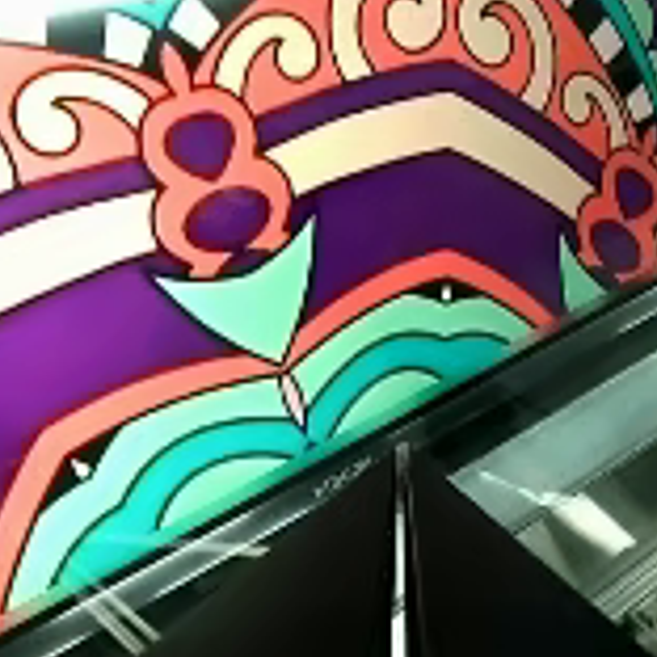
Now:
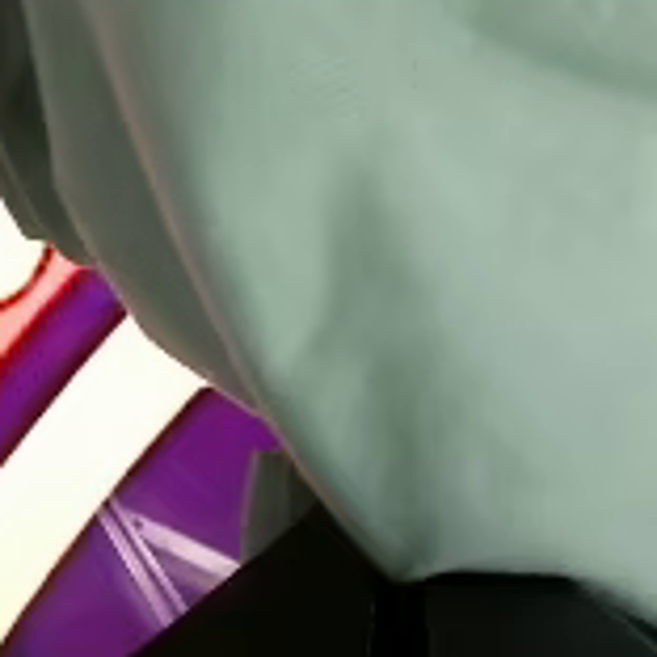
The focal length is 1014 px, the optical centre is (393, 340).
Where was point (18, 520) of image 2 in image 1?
out of view
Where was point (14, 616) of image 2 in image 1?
out of view
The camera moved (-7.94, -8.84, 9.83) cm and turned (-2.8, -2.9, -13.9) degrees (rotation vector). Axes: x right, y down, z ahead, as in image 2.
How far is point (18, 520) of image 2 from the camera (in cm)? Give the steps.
Match in image 1: out of view, so can't triangulate
Depth by eye ≈ 20.5 cm
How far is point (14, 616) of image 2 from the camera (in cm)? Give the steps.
Match in image 1: out of view, so can't triangulate
Depth by eye ≈ 21.0 cm
